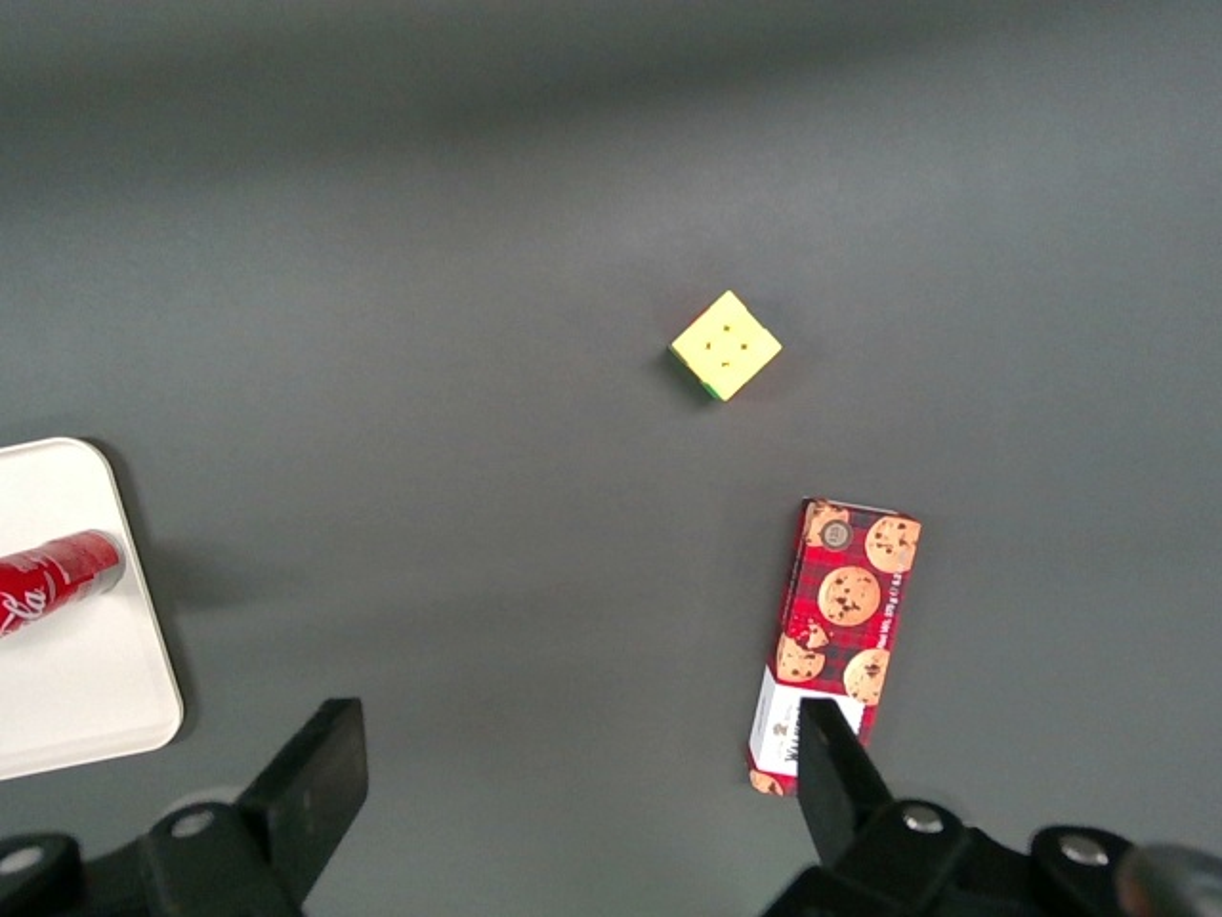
### The colourful cube at column 722, row 344: how wide in meters? A rough figure will do.
0.06 m

### Compute the depth of the slim red coke bottle at column 79, row 564 in camera coordinates. Report lengths in meters. A rough figure will do.
0.56 m

### Tell me how far into the scene the colourful cube at column 722, row 344 sits, measured from the camera. Report lengths in meters. A rough figure will do.
0.52 m

### Measure the straight-line distance from the slim red coke bottle at column 79, row 564 to the colourful cube at column 722, row 344. Report lengths in meters. A rough figure will do.
0.51 m

